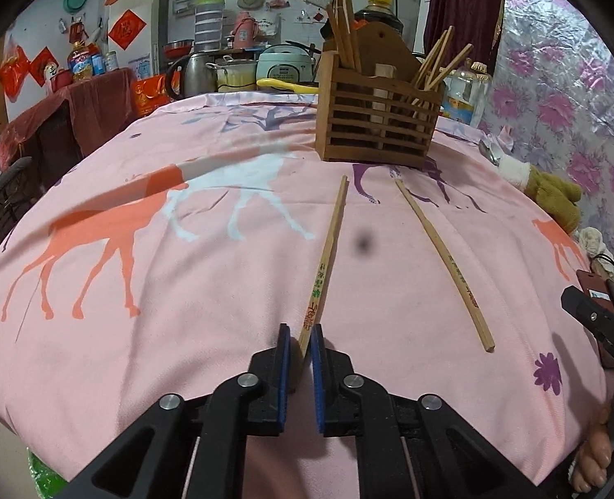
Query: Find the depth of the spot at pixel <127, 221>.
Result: 18.3 centimetres
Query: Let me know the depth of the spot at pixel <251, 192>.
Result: 22.3 centimetres
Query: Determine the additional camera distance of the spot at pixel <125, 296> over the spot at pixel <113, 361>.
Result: 3.2 centimetres
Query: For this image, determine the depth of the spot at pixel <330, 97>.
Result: 23.9 centimetres
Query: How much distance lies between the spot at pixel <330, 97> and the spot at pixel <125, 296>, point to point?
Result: 26.4 centimetres
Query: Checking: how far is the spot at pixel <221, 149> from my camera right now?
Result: 28.5 centimetres
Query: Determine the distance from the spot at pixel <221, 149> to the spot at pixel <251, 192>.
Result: 11.2 centimetres
